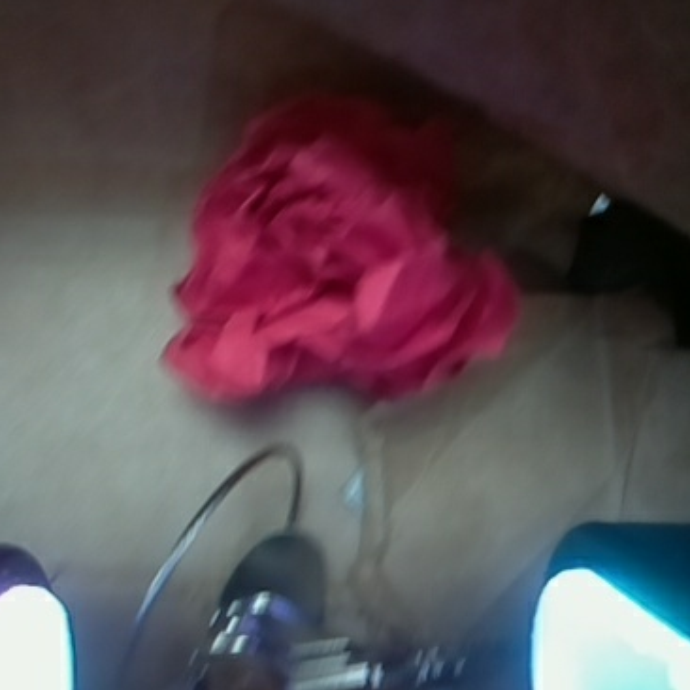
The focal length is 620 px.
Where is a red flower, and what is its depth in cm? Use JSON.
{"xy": [328, 276], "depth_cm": 9.7}
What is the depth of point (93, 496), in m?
0.12
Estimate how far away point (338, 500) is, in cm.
12.5
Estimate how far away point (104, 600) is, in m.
0.12
